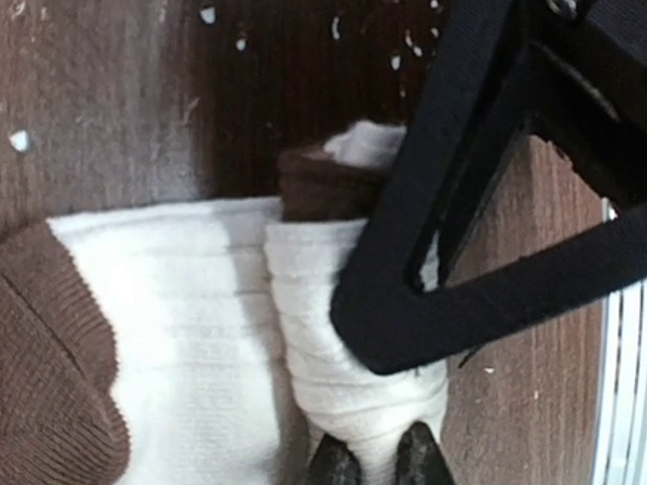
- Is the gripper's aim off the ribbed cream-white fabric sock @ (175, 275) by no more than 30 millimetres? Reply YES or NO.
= NO.
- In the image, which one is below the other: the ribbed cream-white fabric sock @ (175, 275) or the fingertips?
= The fingertips.
